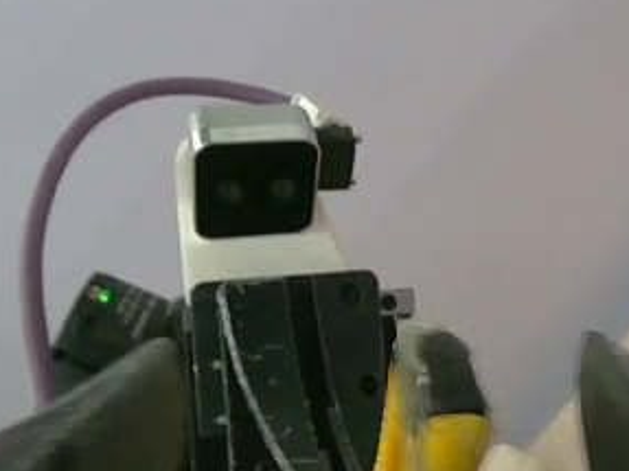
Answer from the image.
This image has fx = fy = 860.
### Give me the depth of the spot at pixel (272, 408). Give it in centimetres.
Around 26 centimetres

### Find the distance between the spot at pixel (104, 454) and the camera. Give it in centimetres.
Around 12 centimetres

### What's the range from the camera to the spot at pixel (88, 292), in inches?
Around 14 inches

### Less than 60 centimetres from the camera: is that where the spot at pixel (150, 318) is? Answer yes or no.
Yes

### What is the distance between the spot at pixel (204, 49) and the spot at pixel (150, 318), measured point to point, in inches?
Around 18 inches

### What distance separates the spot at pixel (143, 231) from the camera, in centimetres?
Around 78 centimetres

